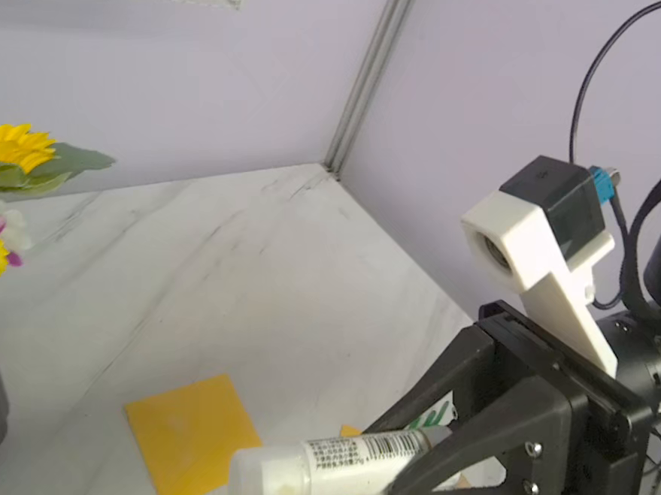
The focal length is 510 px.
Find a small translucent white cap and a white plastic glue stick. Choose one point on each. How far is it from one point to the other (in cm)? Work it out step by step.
Small translucent white cap: at (268, 489), depth ~ 18.5 cm
White plastic glue stick: at (334, 473), depth ~ 19.5 cm
Difference across the image ~ 2.3 cm
Depth difference = 19.5 - 18.5 = 1.0 cm
Straight-line distance = sqrt(difference across the image**2 + depth difference**2) = sqrt(2.3**2 + 1.0**2) = 2.5 cm
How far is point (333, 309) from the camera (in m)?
0.72
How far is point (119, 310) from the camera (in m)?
0.57
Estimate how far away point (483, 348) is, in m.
0.25
